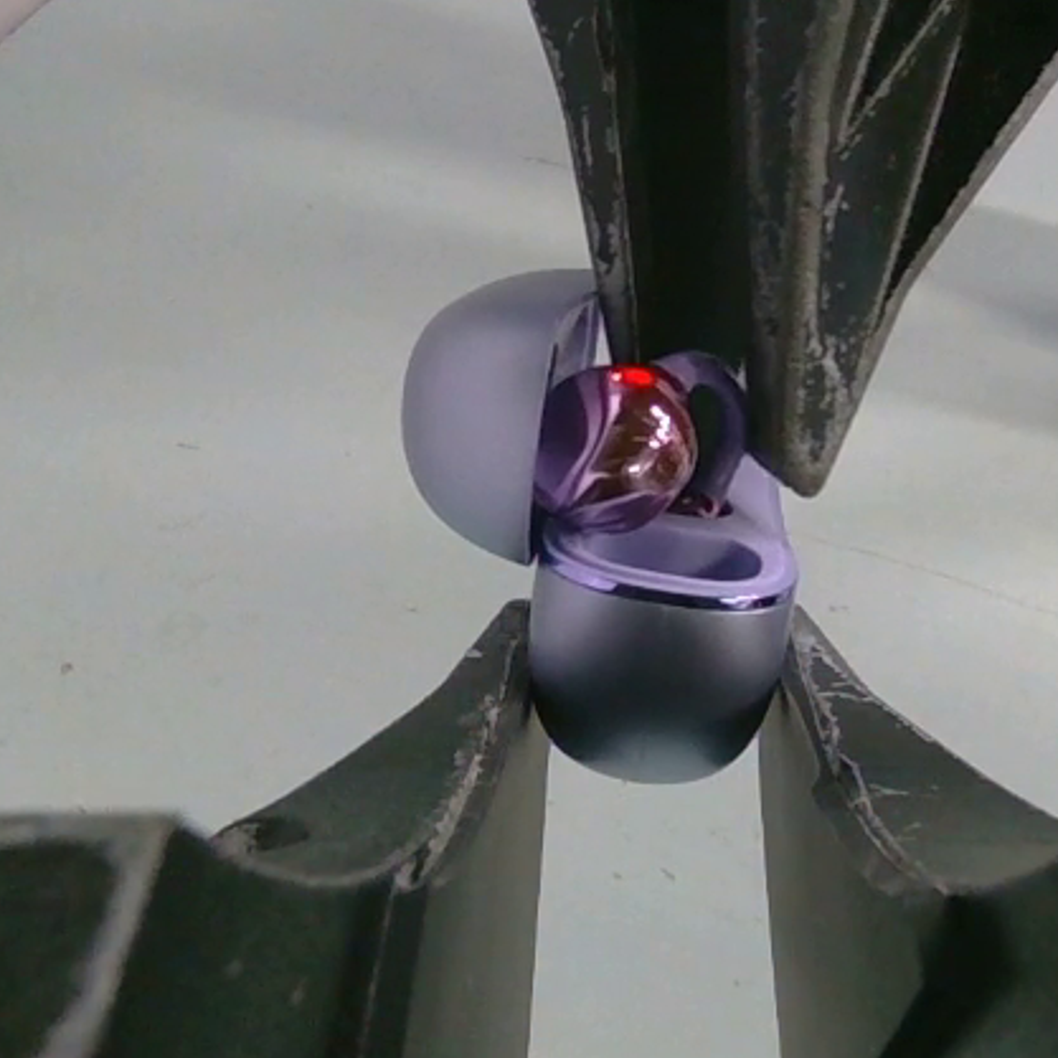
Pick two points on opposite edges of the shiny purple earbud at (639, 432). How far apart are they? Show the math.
Real size ≈ 1.6 cm
Edges: (639, 366), (639, 526)
Apparent size = 526 − 366 = 160 px
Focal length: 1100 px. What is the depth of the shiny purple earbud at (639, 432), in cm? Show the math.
Depth = focal length × real size ÷ apparent size = 1100 × 1.6 ÷ 160 = 11.0 cm
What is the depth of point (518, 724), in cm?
10.2
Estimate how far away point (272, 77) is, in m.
0.60
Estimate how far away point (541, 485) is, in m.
0.10
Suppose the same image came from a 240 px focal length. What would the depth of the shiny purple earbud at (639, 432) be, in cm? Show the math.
Depth = focal length × real size ÷ apparent size = 240 × 1.6 ÷ 160 = 2.4 cm
